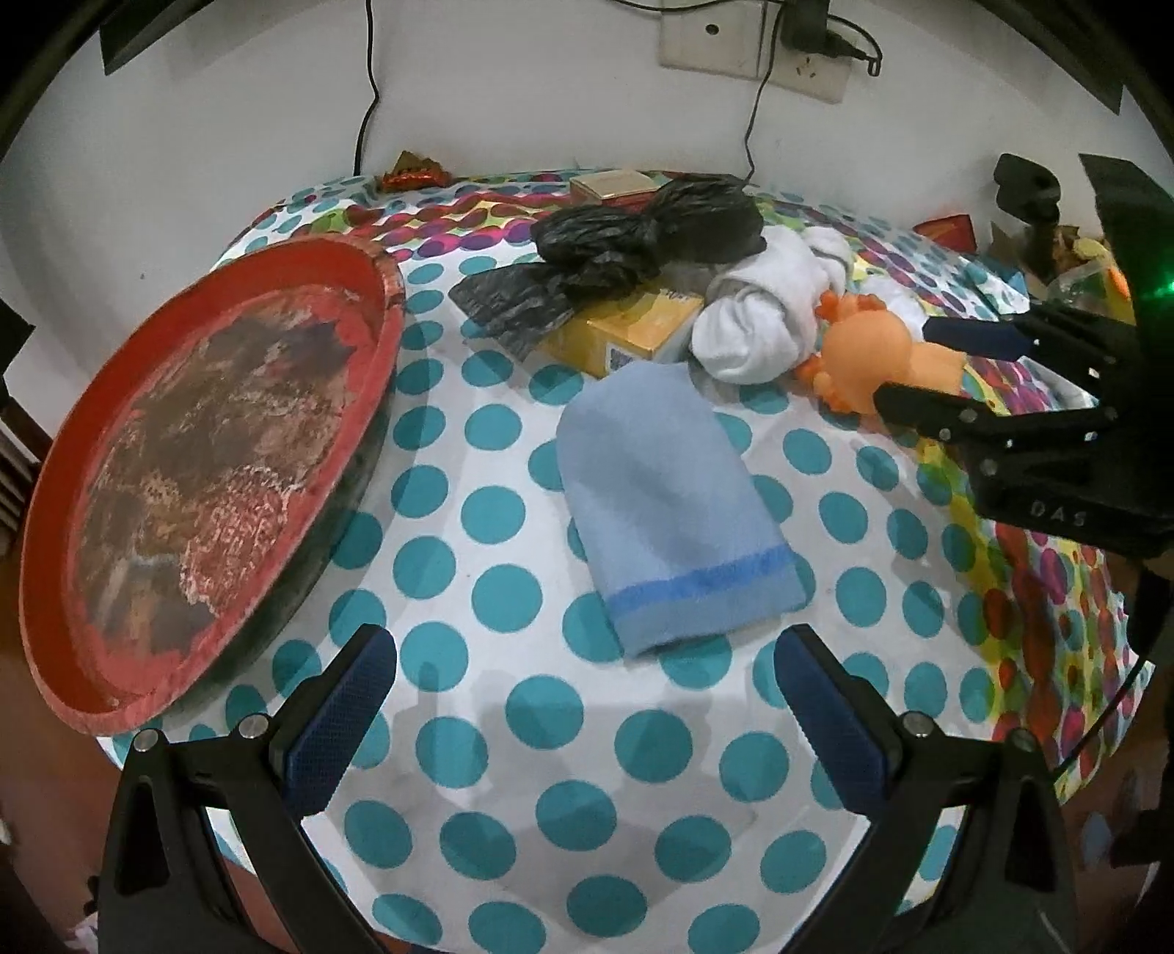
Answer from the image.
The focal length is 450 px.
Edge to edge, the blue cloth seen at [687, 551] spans 5.8 centimeters.
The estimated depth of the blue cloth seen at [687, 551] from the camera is 12.8 centimeters.
